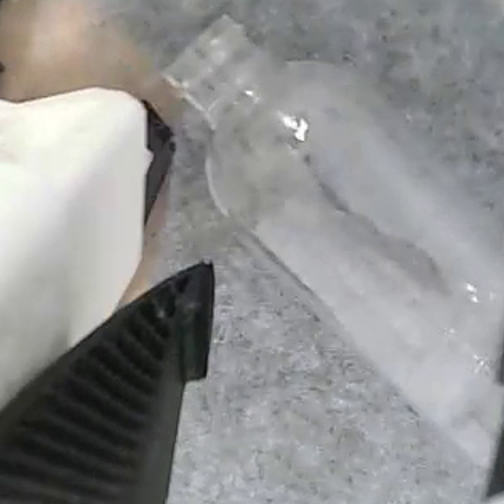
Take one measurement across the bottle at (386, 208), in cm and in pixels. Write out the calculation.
Real size: about 4.8 cm
Endpoints: (305, 285), (436, 161)
Size in the image = sqrt((436 - 305)^2 + (285 - 161)^2) = 180 px
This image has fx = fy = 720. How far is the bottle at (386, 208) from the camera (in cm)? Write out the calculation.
Distance from the camera = focal length * real size / size in the image = 720 * 4.8 / 180 = 19.2 cm
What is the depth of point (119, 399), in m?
0.100
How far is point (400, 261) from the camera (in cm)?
18.6
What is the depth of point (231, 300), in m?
0.198
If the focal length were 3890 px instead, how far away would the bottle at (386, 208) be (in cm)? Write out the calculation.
Distance from the camera = focal length * real size / size in the image = 3890 * 4.8 / 180 = 103.7 cm
